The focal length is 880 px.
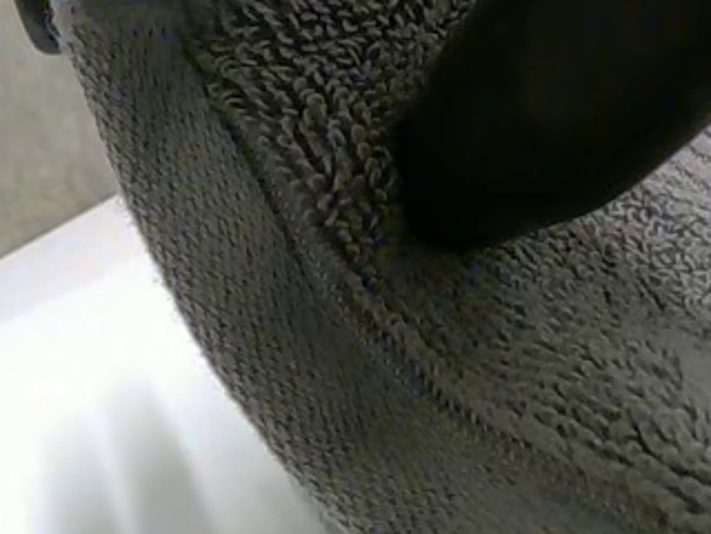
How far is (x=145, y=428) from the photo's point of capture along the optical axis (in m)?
0.30

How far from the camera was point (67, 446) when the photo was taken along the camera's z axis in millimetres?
316

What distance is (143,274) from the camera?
0.43m

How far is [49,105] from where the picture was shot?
54.3cm

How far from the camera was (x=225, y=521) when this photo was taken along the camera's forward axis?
0.24 metres

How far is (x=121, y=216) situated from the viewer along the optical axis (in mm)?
530

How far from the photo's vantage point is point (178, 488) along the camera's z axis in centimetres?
26.8

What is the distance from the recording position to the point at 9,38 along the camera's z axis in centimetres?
52.3
